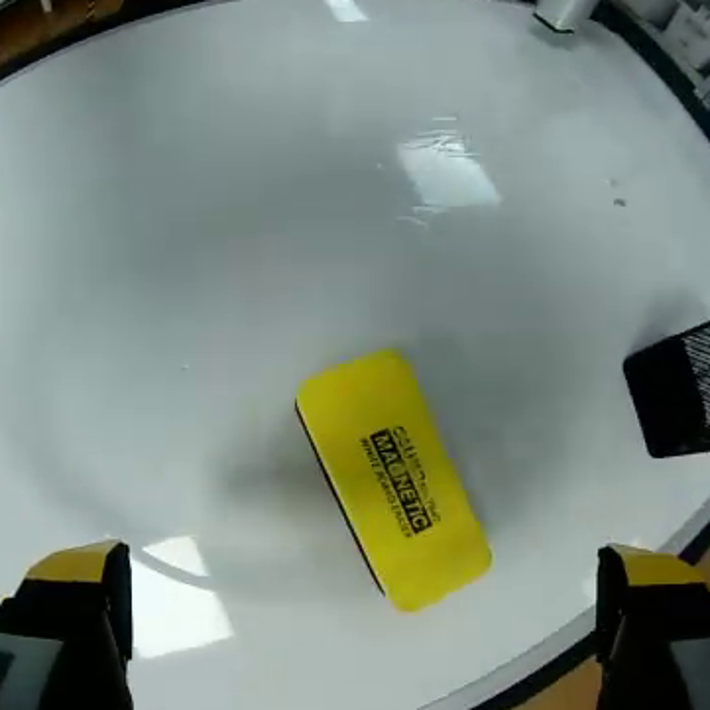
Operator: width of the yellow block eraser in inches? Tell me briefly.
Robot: Roughly 1.9 inches.
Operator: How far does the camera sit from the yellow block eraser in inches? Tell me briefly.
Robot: Roughly 6.5 inches.
